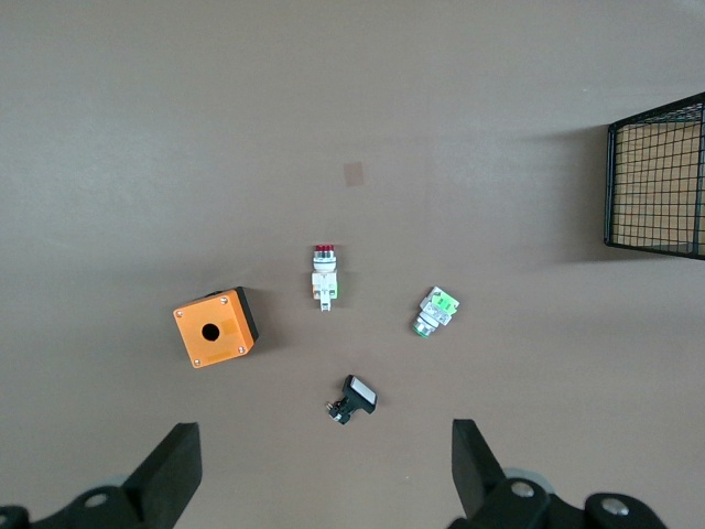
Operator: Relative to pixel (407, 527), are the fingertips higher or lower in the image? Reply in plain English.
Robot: The fingertips are higher in the image.
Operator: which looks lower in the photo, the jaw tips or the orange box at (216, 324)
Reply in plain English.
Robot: In the photo, the jaw tips appear lower than the orange box at (216, 324).
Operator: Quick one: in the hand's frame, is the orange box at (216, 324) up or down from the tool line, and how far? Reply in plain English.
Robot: Go 0.035 m down.
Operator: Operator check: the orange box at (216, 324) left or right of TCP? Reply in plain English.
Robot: Hmm, left.
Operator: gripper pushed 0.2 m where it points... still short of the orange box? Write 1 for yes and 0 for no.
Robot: 1
